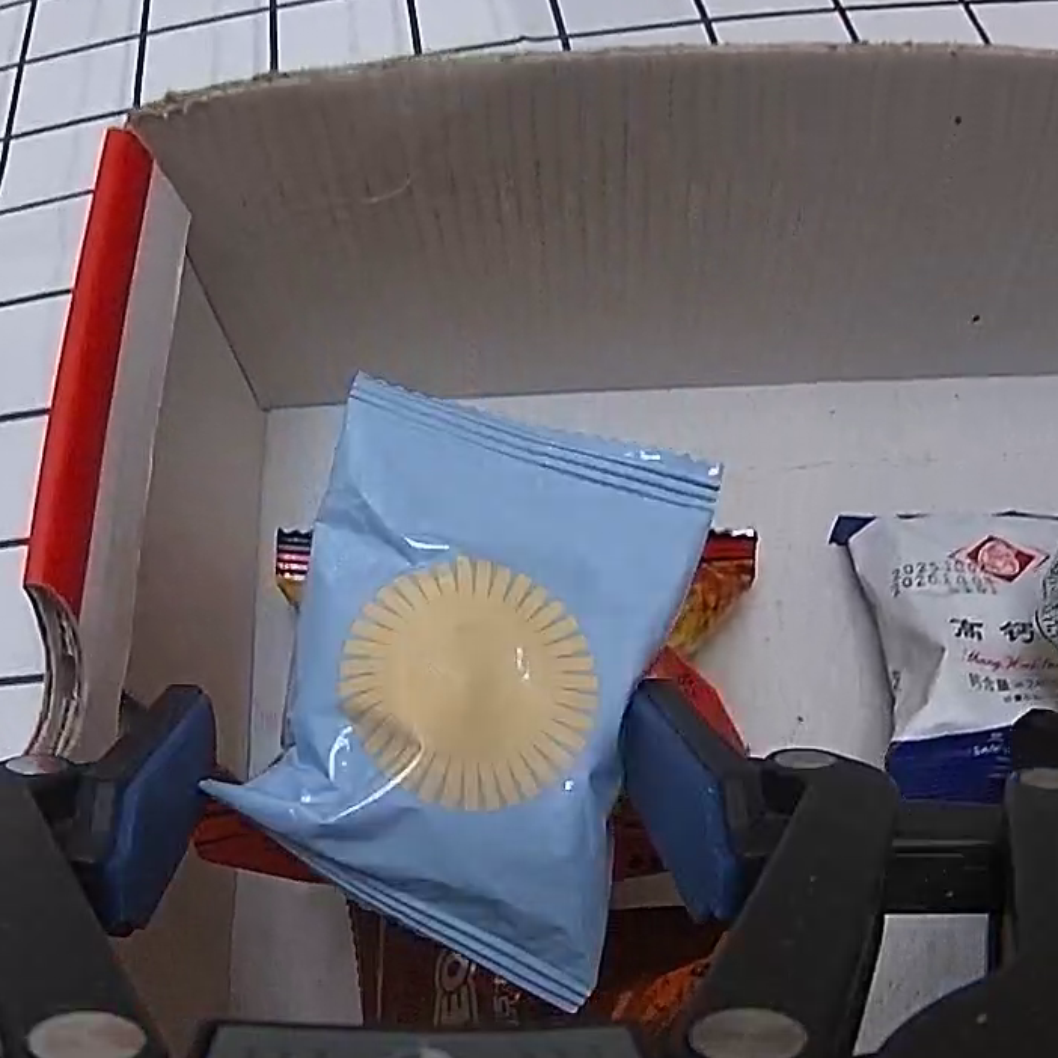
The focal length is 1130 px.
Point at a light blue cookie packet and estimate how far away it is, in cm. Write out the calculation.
Location: (493, 580)
Edges: (392, 916), (517, 424)
Size in the image = sqrt((517 - 392)^2 + (916 - 424)^2) = 508 px
Actual size ≈ 7.4 cm
Depth = focal length * actual size / size in the image = 1130 * 7.4 / 508 = 16.5 cm
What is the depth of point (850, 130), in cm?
20.5
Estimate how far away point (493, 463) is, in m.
0.167
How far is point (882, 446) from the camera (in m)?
0.269
